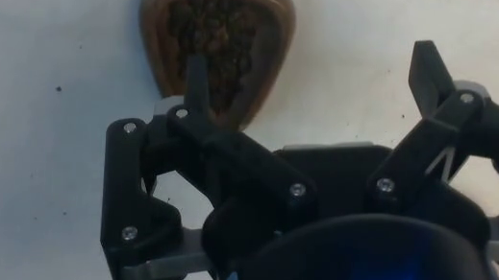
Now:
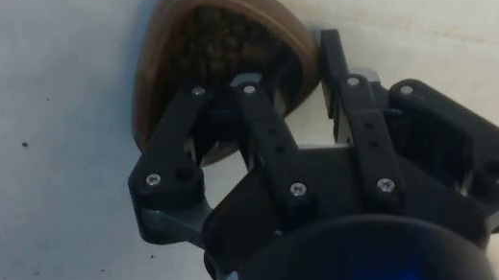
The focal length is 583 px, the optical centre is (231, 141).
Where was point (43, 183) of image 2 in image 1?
[72, 126]
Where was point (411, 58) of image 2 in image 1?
[402, 12]
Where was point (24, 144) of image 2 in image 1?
[58, 88]
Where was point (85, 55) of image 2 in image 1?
[113, 5]
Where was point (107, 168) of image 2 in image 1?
[129, 113]
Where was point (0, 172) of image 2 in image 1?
[34, 115]
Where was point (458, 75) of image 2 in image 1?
[444, 27]
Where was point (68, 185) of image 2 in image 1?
[94, 129]
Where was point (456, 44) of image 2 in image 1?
out of view
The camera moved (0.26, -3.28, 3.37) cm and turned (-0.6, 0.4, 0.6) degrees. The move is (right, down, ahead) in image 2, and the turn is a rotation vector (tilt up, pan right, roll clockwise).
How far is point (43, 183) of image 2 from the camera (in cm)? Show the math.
Same point in image 1: (72, 126)
Lens distortion: small
Corrected for the turn = (72, 126) rotated by (0.6, -0.4, -0.6) degrees = (67, 122)
Shift in y = 122 - 183 = -61 px
Pixels from centre = 122 - 141 = -19 px
Depth = (focal length · move down - pixels from centre · move ahead) / shift = (583 · (-3.28) - (-19) · 3.37) / (-61) = (-1912.24 - (-64.03)) / (-61) = -1848.21 / (-61) = 30.3 cm
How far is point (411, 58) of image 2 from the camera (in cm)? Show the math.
Same point in image 1: (402, 12)
Lens distortion: small
Corrected for the turn = (402, 12) rotated by (0.6, -0.4, -0.6) degrees = (397, 4)
Shift in y = 4 - 58 = -54 px
Pixels from centre = 4 - 141 = -137 px
Depth = (focal length · move down - pixels from centre · move ahead) / shift = (583 · (-3.28) - (-137) · 3.37) / (-54) = (-1912.24 - (-461.69)) / (-54) = -1450.55 / (-54) = 26.9 cm
